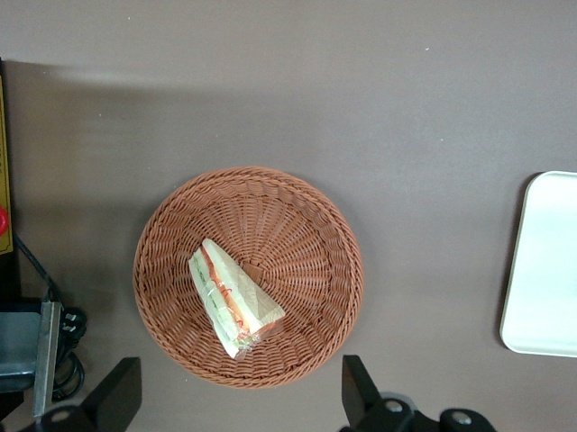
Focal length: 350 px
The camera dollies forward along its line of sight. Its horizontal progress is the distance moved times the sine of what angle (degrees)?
7
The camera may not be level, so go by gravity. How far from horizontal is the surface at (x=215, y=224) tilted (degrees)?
4
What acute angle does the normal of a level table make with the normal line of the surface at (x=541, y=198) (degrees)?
1
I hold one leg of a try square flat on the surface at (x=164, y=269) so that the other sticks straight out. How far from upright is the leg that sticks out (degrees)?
58
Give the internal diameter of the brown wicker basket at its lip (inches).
10.8
